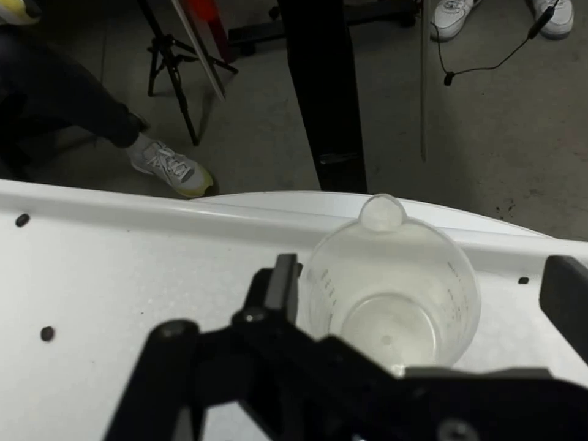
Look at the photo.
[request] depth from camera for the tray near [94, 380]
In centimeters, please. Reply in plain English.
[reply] Seen from the camera, the tray near [94, 380] lies at a depth of 30 cm.
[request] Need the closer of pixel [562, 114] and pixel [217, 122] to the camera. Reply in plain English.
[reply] Pixel [562, 114] and pixel [217, 122] differ in depth, and the closer of them is pixel [562, 114].
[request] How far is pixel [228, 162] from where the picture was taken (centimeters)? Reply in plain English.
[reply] Pixel [228, 162] lies at roughly 132 cm from the camera.
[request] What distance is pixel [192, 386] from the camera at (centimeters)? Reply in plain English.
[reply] From the lens, pixel [192, 386] is about 10 cm away.
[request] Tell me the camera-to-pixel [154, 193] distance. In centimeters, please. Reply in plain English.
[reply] The range from the camera to pixel [154, 193] is 133 cm.
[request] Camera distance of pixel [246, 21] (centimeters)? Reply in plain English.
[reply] Pixel [246, 21] appears at a camera distance of 157 cm.
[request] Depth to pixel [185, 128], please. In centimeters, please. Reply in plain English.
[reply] Looking through the camera, pixel [185, 128] is about 142 cm away.
